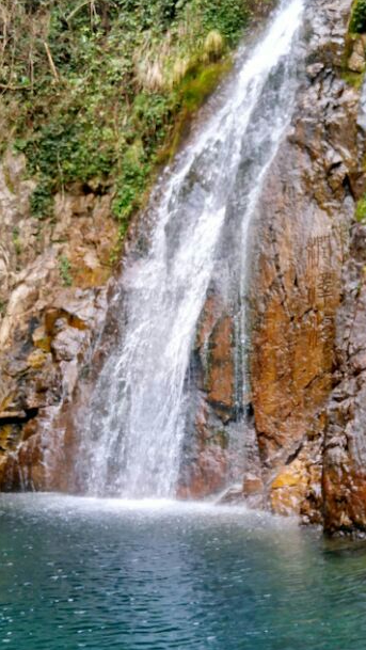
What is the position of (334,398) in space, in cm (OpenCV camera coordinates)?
(186, 91, 1214)

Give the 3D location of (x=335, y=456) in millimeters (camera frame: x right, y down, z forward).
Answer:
(1816, 1563, 11745)

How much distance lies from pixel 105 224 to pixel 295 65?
5.02 metres

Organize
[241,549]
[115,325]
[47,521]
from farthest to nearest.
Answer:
[115,325], [47,521], [241,549]

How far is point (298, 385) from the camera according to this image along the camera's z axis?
45.0 ft

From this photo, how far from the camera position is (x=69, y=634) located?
8.22 m

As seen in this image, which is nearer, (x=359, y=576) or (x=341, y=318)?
(x=359, y=576)

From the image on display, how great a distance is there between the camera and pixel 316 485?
12789 millimetres

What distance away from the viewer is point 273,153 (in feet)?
51.3

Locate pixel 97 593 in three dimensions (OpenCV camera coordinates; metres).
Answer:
(-0.80, 2.54, 9.43)

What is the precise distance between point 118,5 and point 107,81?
7.39 feet

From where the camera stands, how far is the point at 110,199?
19733 millimetres

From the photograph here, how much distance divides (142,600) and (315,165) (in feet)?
24.5

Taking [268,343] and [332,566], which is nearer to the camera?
[332,566]

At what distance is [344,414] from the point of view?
11.8 meters

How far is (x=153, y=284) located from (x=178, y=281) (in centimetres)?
70

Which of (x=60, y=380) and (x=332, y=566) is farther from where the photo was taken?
(x=60, y=380)

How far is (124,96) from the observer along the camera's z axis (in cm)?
2061

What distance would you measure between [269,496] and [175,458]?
6.99 feet

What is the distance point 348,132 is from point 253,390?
3923 mm

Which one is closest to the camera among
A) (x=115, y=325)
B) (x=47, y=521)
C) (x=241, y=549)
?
(x=241, y=549)

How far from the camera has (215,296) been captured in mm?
15129

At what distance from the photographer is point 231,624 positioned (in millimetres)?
8160
